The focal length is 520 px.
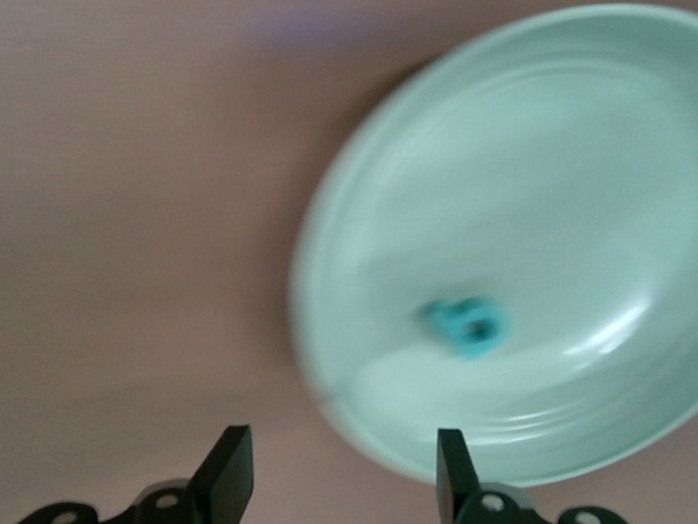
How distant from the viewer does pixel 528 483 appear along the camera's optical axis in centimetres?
22.8

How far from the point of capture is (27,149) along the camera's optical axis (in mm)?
176

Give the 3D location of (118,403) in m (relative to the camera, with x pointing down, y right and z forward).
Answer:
(0.060, -0.098, 0.223)

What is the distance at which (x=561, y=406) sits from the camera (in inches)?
9.37

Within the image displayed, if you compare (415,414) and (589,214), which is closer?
(589,214)

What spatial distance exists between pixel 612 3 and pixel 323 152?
11.2 cm

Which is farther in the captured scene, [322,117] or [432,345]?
[432,345]

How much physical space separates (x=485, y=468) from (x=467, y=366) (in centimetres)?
5.1

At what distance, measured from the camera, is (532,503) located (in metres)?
0.243

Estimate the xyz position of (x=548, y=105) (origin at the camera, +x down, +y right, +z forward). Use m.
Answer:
(-0.056, 0.072, 0.181)

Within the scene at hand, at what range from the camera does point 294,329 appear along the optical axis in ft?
0.707

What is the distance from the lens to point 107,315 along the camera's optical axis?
20.5 centimetres

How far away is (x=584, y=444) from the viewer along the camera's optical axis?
0.772ft

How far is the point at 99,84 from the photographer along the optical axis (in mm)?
170

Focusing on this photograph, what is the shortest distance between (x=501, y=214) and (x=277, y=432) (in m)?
0.140

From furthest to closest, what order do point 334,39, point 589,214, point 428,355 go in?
point 428,355 > point 589,214 > point 334,39

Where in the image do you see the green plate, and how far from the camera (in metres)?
(644, 197), 0.199 metres

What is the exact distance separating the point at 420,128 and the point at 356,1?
4.5cm
